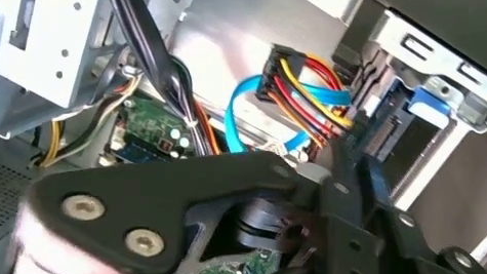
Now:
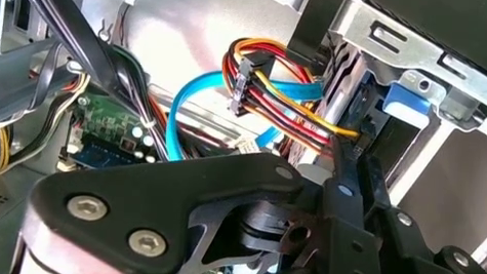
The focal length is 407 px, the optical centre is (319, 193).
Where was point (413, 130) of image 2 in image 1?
[434, 130]
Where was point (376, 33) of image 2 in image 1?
[408, 43]
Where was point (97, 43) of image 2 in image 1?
[163, 47]
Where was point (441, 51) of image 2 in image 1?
[461, 60]
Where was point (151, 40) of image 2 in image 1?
[195, 52]
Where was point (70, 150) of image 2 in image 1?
[113, 147]
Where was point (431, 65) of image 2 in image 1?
[452, 72]
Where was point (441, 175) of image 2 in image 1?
[453, 185]
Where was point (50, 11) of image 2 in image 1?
[129, 18]
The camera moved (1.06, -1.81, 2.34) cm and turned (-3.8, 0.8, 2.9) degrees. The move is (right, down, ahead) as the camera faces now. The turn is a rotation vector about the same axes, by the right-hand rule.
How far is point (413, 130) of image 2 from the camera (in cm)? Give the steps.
In image 1: (434, 130)
Lens distortion: small
With the camera's turn undone = (434, 130) rotated by (3.8, -0.8, -2.9) degrees = (425, 97)
Disparity in y = 97 - 130 = -33 px
Pixels from centre = 97 - 193 = -96 px
Depth = (focal length * move down - pixels from centre * move ahead) / disparity = (407 * (-1.81) - (-96) * 2.34) / (-33) = (-736.67 - (-224.64)) / (-33) = -512.03 / (-33) = 15.5 cm
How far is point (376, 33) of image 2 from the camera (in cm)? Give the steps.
In image 1: (408, 43)
Lens distortion: small
With the camera's turn undone = (408, 43) rotated by (3.8, -0.8, -2.9) degrees = (396, 8)
Disparity in y = 8 - 33 = -25 px
Pixels from centre = 8 - 193 = -185 px
Depth = (focal length * move down - pixels from centre * move ahead) / disparity = (407 * (-1.81) - (-185) * 2.34) / (-25) = (-736.67 - (-432.9)) / (-25) = -303.77 / (-25) = 12.2 cm
